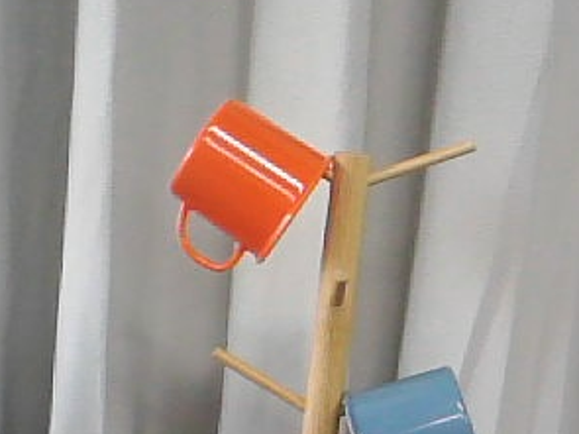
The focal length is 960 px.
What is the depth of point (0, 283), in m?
0.77
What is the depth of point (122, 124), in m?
0.70
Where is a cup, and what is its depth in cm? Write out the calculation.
Location: (248, 173)
Endpoints: (185, 157), (286, 225)
Size in pixels = √((286 − 185)² + (225 − 157)²) = 122 px
Real size ≈ 6.7 cm
Depth = focal length × real size ÷ size in pixels = 960 × 6.7 ÷ 122 = 52.7 cm
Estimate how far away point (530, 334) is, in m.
0.69
